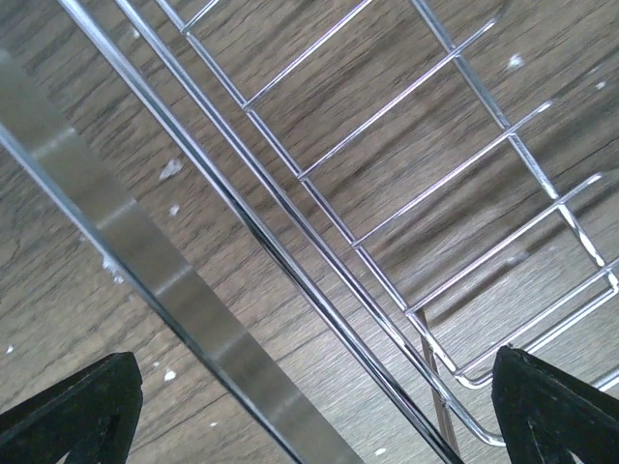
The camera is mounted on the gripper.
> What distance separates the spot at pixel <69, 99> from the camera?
14.7 centimetres
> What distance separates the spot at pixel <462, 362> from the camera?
16.7 centimetres
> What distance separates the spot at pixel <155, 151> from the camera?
15.1 centimetres
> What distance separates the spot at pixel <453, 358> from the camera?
16.7 centimetres
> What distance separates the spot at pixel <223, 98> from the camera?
14.7 centimetres
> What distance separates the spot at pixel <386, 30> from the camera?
14.3 centimetres
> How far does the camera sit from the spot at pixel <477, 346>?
16.6 centimetres
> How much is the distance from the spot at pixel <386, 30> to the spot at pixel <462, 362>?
14.2 centimetres
